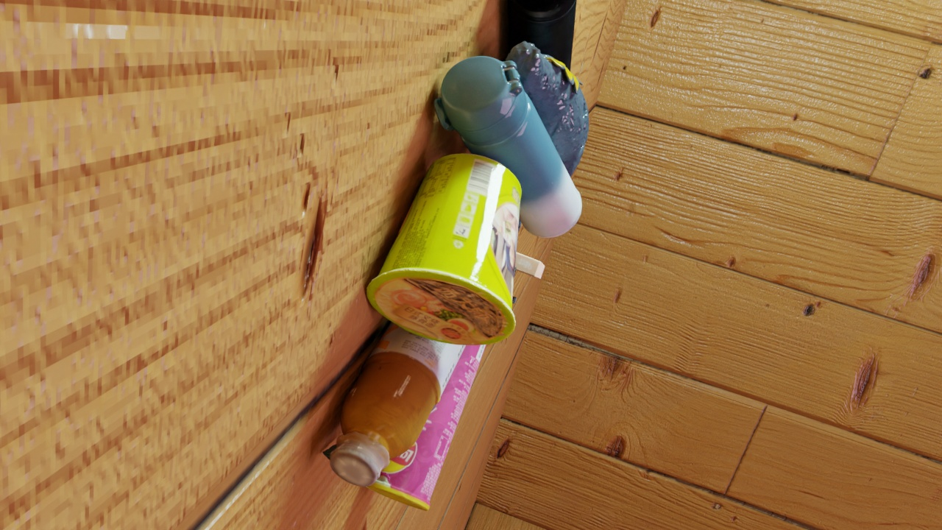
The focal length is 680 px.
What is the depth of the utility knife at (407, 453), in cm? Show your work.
Edges: (325, 457), (433, 422)
Real size across the line of sight ≈ 10.1 cm
Size in pixels = √((433 − 325)² + (457 − 422)²) = 114 px
Depth = focal length × real size / size in pixels = 680 × 10.1 / 114 = 60.2 cm
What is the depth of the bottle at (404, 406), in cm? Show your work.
Edges: (426, 338), (346, 481)
Real size across the line of sight ≈ 13.4 cm
Size in pixels = √((426 − 346)² + (481 − 338)²) = 164 px
Depth = focal length × real size / size in pixels = 680 × 13.4 / 164 = 55.6 cm
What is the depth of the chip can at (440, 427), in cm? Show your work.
Edges: (464, 346), (408, 505)
Real size across the line of sight ≈ 18.5 cm
Size in pixels = √((464 − 408)² + (505 − 346)²) = 169 px
Depth = focal length × real size / size in pixels = 680 × 18.5 / 169 = 74.4 cm
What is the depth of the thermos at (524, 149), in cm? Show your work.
Edges: (461, 60), (552, 237)
Real size across the line of sight ≈ 17.1 cm
Size in pixels = √((552 − 461)² + (237 − 60)²) = 199 px
Depth = focal length × real size / size in pixels = 680 × 17.1 / 199 = 58.4 cm
